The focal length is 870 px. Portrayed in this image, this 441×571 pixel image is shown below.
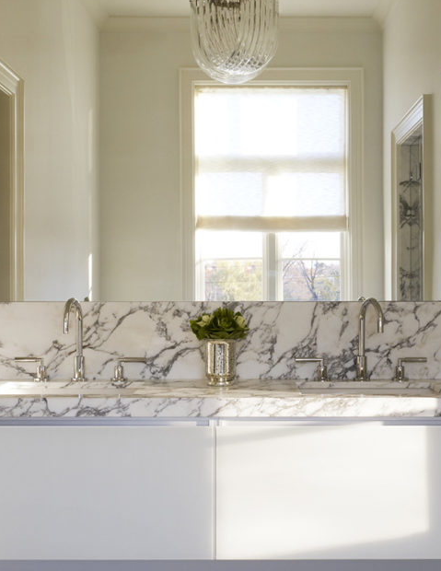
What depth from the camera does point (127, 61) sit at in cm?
290

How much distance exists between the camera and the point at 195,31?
2.88m

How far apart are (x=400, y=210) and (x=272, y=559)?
1.19 m

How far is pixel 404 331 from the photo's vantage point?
2871 millimetres

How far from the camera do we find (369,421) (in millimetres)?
2376

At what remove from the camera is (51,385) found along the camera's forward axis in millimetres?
2766

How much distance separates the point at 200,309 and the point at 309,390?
0.46m

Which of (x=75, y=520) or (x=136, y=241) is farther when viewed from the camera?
(x=136, y=241)

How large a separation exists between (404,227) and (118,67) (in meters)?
1.08

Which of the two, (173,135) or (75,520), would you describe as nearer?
(75,520)

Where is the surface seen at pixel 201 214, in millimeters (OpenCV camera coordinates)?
(-64, -237, 2892)

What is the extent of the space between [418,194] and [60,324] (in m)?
1.25

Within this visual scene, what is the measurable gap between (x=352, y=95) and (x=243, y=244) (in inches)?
23.9

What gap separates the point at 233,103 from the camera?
9.49ft

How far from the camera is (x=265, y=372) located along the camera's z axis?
113 inches

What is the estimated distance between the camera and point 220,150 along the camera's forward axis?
290cm

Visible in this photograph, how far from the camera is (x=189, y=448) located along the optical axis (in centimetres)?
237

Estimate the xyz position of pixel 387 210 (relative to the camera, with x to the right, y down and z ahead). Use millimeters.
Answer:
(549, -247, 2875)

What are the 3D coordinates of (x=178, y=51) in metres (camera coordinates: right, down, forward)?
(-0.14, -0.77, 2.89)

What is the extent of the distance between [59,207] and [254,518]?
120 cm

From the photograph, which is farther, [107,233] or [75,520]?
[107,233]
